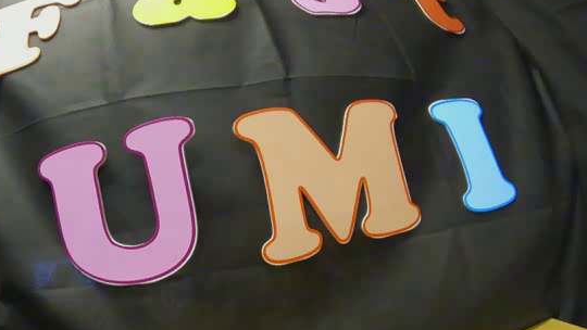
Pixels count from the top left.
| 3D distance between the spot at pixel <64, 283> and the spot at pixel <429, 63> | 94 centimetres |
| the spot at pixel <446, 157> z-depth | 70 centimetres |
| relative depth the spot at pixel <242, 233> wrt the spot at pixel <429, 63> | -18 centimetres |
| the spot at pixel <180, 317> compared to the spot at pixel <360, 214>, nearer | The spot at pixel <180, 317> |
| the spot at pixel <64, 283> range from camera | 48 centimetres |
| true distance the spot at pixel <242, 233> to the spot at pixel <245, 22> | 49 centimetres |
